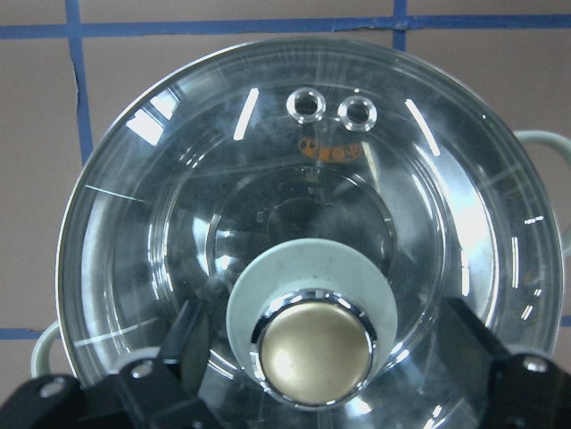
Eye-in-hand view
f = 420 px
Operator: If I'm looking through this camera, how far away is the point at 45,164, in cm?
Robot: 32.4 centimeters
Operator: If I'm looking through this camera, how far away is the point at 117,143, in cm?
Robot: 19.0 centimeters
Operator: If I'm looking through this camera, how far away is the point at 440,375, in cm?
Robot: 20.6 centimeters
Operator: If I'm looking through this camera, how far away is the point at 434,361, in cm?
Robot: 20.6 centimeters
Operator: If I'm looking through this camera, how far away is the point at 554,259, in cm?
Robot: 18.9 centimeters
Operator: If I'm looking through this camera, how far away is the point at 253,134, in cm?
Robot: 19.8 centimeters
